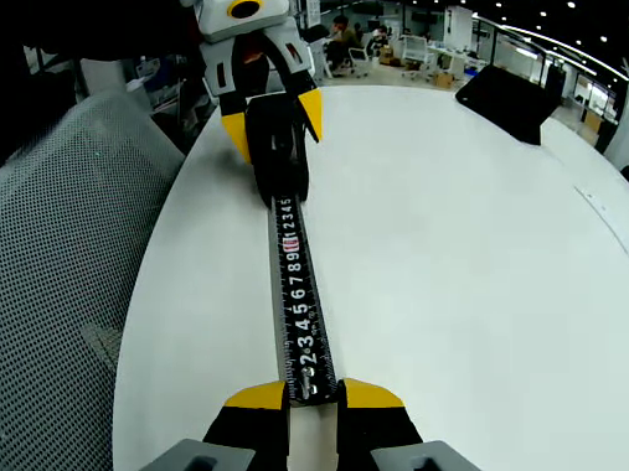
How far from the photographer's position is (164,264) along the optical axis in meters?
0.192

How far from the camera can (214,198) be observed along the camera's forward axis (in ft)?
0.819

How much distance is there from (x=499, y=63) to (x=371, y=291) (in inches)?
221.01

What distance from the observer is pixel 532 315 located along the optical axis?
13.6 cm

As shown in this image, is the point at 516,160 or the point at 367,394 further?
the point at 516,160

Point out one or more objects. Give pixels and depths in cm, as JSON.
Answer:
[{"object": "blade", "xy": [295, 298], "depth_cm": 14.9}, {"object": "case", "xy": [279, 141], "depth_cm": 20.6}]

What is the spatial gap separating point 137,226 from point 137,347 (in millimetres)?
152

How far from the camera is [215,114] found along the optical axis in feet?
1.524

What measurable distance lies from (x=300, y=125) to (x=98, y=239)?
21.8 cm

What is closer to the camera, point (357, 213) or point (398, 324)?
point (398, 324)

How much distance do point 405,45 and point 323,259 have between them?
4.173m

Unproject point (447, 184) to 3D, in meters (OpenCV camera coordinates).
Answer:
(0.138, -0.055, 0.245)

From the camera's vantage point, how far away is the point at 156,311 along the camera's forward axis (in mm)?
161

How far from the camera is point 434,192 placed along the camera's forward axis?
235mm

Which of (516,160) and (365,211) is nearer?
(365,211)

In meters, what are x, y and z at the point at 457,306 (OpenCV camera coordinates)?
(0.094, 0.046, 0.151)

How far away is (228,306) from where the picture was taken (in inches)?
6.40

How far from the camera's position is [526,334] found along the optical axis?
5.03 inches
